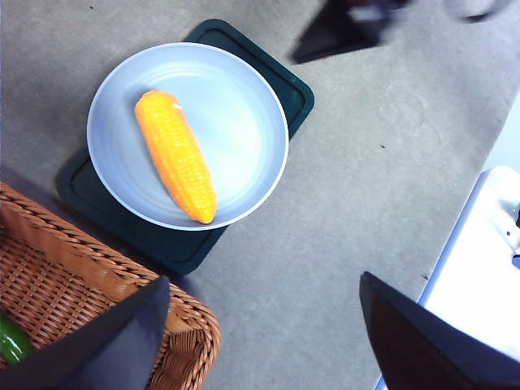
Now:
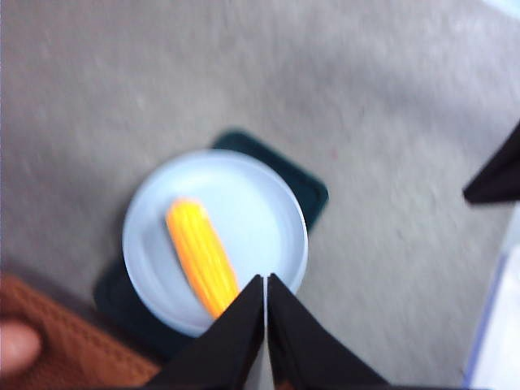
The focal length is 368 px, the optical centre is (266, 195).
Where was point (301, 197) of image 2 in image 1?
[285, 100]
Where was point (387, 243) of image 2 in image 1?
[370, 153]
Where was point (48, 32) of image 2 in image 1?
out of view
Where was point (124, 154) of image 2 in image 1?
[89, 37]
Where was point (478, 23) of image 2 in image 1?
out of view
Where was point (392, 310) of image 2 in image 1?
[366, 219]
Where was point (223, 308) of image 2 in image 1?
[195, 204]
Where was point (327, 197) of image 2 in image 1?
[312, 102]
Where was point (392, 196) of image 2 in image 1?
[380, 106]
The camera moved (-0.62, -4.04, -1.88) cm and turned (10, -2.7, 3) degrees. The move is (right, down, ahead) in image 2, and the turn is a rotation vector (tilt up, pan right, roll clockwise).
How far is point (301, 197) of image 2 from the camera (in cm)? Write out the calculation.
Match in image 1: (285, 100)
Lens distortion: small
With the camera's turn undone = (285, 100) rotated by (-10, 2.7, -3) degrees = (298, 165)
Disparity in y = 165 - 197 = -32 px
Pixels from centre = 165 - 195 = -30 px
Depth = (focal length · move down - pixels from centre · move ahead) / disparity = (368 · (-4.04) - (-30) · (-1.88)) / (-32) = (-1486.72 - 56.4) / (-32) = -1543.12 / (-32) = 48.2 cm
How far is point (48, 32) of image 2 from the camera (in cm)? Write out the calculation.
Match in image 1: out of view, so can't triangulate
Estimated depth ≈ 53.2 cm
